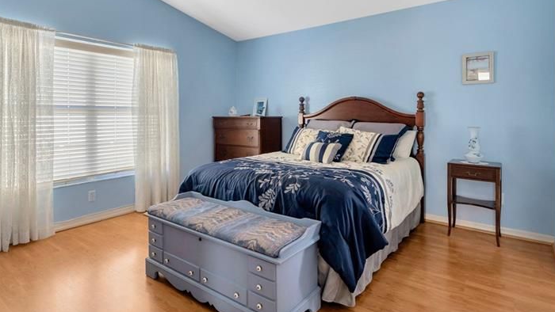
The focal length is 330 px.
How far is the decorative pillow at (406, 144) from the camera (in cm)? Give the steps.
Edges: (410, 129), (399, 158)
True size ≈ 33.3 cm
Size in the image = √((410 - 399)² + (158 - 129)²) = 31 px
Distance from the camera = focal length × true size / size in the image = 330 × 33.3 / 31 = 354.5 cm
